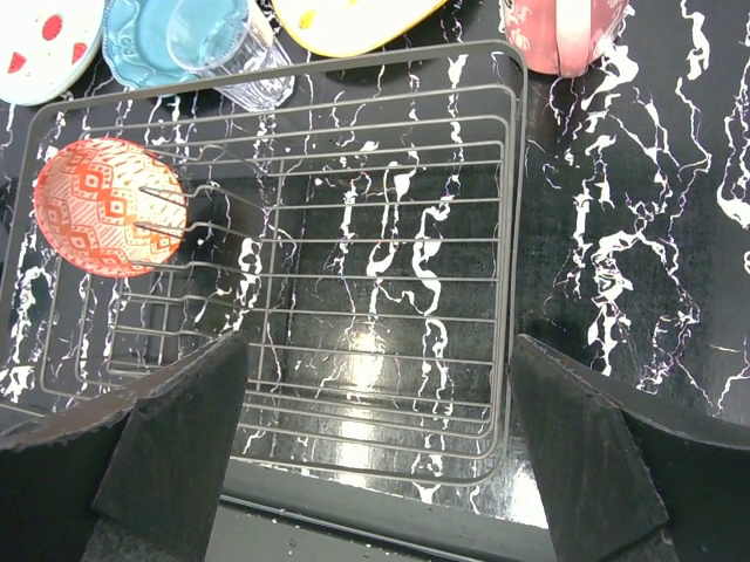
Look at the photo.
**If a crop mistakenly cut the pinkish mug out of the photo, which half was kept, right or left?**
left

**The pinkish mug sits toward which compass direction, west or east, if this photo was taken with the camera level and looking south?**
west

